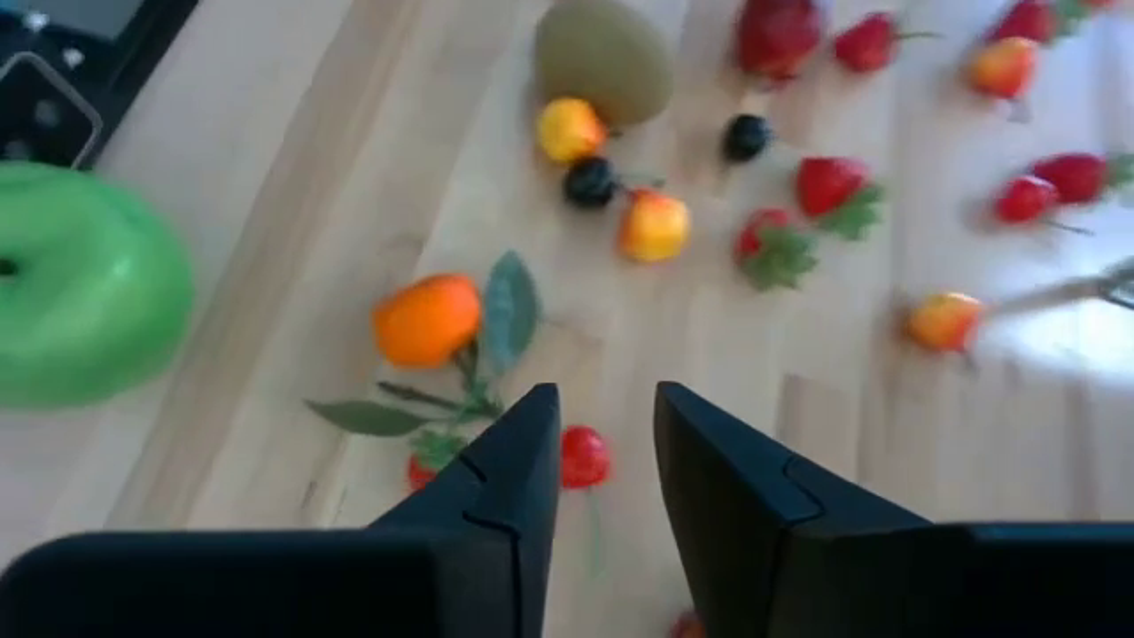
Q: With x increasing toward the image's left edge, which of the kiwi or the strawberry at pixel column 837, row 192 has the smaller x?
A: the strawberry
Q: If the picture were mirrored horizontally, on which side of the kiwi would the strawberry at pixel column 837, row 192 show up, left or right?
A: left
